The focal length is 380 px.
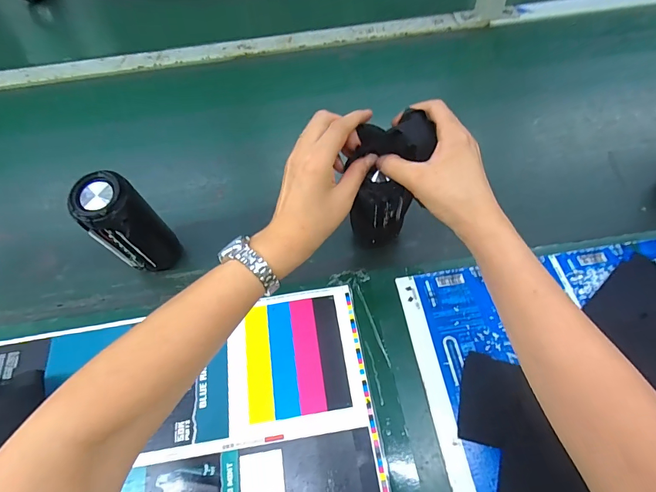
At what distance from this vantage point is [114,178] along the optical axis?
1.284 ft

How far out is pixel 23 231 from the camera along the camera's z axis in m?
0.540

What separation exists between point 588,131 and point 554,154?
0.052 meters

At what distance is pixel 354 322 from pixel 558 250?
27.0 centimetres

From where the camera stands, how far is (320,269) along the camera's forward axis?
1.598 ft

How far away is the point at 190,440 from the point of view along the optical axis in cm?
38.7

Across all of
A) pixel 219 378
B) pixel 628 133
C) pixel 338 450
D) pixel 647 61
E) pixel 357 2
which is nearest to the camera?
pixel 338 450

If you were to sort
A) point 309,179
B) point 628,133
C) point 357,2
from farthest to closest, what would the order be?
point 357,2
point 628,133
point 309,179

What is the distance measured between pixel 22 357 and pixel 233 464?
277 mm

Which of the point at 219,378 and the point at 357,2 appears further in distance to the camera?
the point at 357,2

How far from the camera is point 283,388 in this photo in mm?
407

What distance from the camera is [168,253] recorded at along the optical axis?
0.487 meters

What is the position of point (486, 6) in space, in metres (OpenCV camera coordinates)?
(0.291, -0.439, 0.704)

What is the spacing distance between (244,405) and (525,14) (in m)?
0.822

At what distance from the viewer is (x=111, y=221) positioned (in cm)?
39.1

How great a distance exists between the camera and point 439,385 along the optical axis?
1.321 feet

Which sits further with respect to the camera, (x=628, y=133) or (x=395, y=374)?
(x=628, y=133)

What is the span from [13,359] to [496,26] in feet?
2.962

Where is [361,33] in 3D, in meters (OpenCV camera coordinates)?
(0.064, -0.400, 0.722)

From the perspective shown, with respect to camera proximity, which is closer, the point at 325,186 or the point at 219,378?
the point at 325,186

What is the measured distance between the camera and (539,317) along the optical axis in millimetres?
292

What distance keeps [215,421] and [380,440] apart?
6.65 inches

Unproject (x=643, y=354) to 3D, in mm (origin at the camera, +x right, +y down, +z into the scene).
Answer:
(319, 110, 388)
